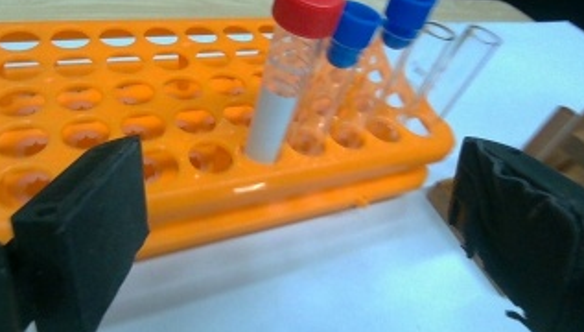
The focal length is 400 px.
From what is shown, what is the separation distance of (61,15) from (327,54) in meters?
0.27

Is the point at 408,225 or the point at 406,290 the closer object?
the point at 406,290

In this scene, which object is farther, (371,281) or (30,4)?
(30,4)

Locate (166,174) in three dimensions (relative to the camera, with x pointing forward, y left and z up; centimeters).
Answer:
(15.4, 4.9, -0.3)

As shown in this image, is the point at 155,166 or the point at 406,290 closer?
the point at 155,166

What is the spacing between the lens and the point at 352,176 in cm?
18.8

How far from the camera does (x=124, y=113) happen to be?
165 millimetres

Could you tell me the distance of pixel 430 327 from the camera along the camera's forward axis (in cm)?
19.3

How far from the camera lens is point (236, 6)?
0.39 meters

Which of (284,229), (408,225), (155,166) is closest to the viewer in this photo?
(155,166)

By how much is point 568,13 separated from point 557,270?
48.70 inches

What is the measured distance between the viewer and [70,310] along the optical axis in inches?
2.56

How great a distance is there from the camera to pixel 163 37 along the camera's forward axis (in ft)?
0.74

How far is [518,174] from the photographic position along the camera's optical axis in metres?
0.08

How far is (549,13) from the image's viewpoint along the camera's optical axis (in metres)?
1.08

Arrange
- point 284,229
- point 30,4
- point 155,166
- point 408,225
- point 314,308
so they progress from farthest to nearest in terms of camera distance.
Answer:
1. point 30,4
2. point 408,225
3. point 284,229
4. point 314,308
5. point 155,166

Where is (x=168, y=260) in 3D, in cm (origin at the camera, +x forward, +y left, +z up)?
(17.8, 5.6, -4.3)

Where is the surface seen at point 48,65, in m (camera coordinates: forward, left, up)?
(0.172, 0.111, 0.046)

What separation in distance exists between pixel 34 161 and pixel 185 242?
67 millimetres

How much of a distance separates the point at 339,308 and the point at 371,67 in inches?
4.23

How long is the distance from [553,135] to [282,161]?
0.15 meters

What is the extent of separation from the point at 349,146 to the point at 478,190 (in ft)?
0.35

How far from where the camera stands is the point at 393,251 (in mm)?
216
